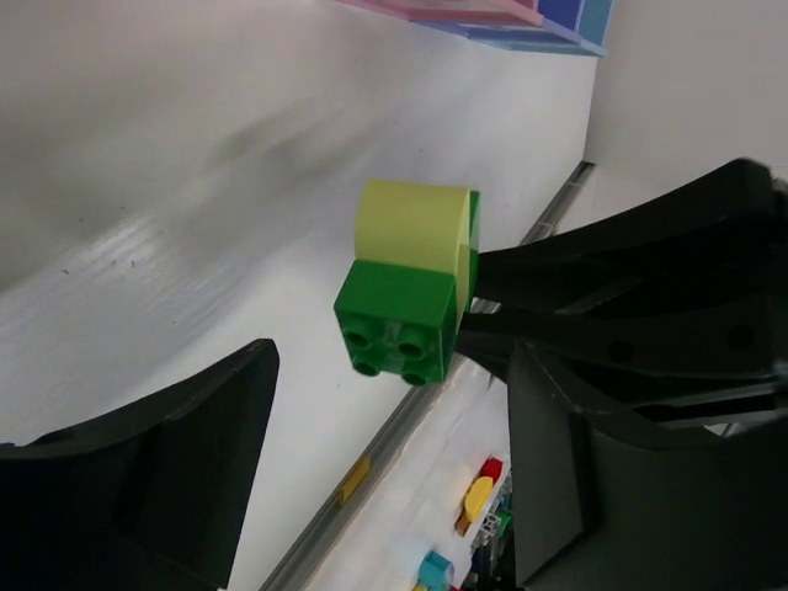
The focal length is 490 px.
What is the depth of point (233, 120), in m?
0.188
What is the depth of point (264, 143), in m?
0.204
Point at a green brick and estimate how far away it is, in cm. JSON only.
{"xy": [395, 310], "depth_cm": 13.3}
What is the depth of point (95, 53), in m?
0.142
